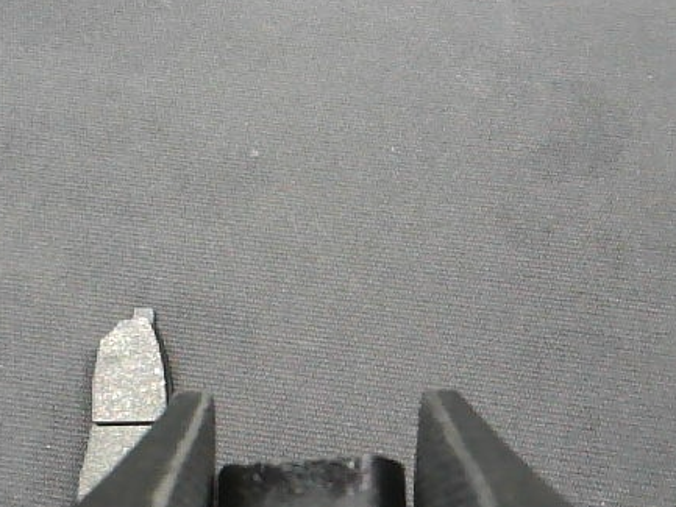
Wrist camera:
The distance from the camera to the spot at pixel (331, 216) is 38.8 cm.
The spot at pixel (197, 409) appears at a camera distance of 11.2 cm.
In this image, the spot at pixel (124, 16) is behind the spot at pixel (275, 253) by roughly 6.4 cm.
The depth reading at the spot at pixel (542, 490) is 8.7 cm.
